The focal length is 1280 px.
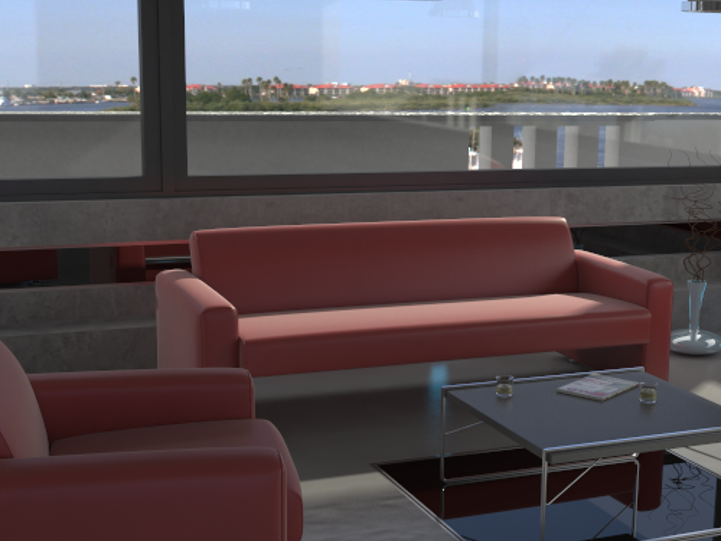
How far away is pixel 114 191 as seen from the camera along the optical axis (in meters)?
7.44

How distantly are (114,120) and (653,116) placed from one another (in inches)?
142

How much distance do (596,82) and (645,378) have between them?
10.8 feet

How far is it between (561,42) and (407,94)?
1.13m

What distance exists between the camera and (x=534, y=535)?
4.94 metres

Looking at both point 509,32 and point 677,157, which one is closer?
point 509,32

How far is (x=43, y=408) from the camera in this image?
462cm

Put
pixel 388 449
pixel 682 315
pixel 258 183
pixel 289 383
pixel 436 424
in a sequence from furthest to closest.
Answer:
pixel 682 315
pixel 258 183
pixel 289 383
pixel 436 424
pixel 388 449

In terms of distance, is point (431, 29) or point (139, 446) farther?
point (431, 29)

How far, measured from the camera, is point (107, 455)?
3.79 m

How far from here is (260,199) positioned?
7.64 m

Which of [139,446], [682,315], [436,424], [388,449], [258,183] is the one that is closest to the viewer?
[139,446]

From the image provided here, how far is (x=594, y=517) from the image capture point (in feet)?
16.8

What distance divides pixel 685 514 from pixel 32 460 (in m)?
2.72

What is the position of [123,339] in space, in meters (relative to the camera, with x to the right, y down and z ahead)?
(-1.30, 0.38, 7.18)

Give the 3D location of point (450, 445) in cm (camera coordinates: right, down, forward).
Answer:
(43, 83, 608)

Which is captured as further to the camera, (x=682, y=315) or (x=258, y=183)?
(x=682, y=315)

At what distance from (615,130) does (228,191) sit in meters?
2.70

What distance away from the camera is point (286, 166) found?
7818 mm

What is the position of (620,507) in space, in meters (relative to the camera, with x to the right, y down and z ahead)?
(1.09, 0.99, 5.25)

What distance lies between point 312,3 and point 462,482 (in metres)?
3.38

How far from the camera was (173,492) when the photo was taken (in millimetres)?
3724

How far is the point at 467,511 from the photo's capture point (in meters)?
5.21
